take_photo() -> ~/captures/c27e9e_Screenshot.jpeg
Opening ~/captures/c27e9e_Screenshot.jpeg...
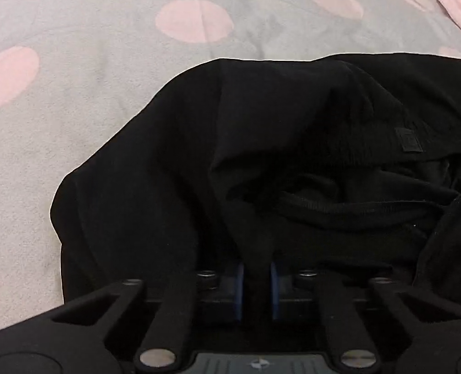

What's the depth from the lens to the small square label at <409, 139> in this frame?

I'd say 21.4 cm.

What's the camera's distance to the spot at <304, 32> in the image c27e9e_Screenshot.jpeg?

Roughly 30.6 cm.

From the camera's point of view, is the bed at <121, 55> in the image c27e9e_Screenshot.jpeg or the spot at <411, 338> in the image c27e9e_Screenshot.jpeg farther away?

It would be the bed at <121, 55> in the image c27e9e_Screenshot.jpeg.

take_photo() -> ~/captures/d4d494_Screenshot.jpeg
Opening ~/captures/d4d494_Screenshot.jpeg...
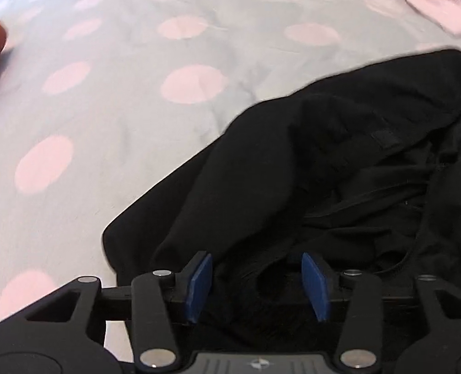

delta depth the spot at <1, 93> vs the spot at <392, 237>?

About 19.8 cm further away.

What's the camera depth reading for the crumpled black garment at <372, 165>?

Its depth is about 24.1 cm.

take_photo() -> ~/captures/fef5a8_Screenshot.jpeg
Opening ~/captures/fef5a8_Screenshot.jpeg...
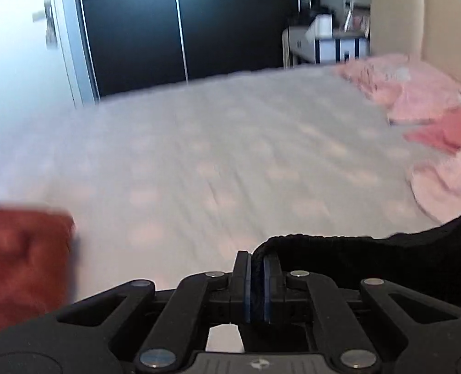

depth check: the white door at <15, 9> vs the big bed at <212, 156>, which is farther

The white door is deeper.

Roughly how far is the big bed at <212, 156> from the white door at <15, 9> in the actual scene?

approx 220.1 cm

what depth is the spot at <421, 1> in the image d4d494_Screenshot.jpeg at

About 45.4 cm from the camera.

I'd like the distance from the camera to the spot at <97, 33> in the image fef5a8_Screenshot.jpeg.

It's roughly 219.8 cm from the lens.

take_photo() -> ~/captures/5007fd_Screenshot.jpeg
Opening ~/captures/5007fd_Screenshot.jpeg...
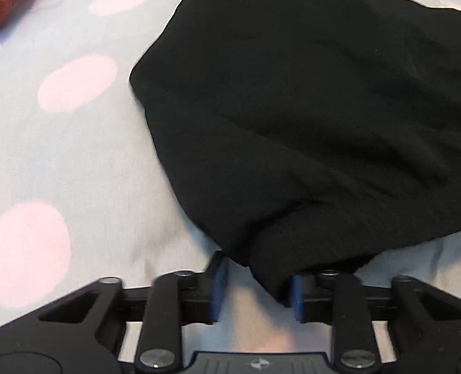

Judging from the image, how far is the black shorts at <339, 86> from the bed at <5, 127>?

25.7 cm or so.

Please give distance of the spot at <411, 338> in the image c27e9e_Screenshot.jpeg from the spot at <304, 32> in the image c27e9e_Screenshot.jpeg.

roughly 31.0 cm

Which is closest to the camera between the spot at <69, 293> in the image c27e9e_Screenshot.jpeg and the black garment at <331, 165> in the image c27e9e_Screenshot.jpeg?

Closer: the spot at <69, 293> in the image c27e9e_Screenshot.jpeg

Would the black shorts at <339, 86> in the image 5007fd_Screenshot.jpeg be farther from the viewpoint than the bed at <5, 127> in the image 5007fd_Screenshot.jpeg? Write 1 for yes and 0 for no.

0

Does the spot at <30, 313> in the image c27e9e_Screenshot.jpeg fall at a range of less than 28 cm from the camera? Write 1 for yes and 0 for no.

1

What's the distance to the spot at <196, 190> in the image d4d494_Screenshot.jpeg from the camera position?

About 22.2 cm.

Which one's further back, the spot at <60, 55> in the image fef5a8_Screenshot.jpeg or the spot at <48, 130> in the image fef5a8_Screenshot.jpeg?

The farther one is the spot at <60, 55> in the image fef5a8_Screenshot.jpeg.

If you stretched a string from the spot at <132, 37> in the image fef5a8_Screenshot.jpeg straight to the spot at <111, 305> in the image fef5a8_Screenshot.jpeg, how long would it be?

Close to 255.4 cm.

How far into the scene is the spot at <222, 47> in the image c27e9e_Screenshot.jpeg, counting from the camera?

About 27.6 cm from the camera.

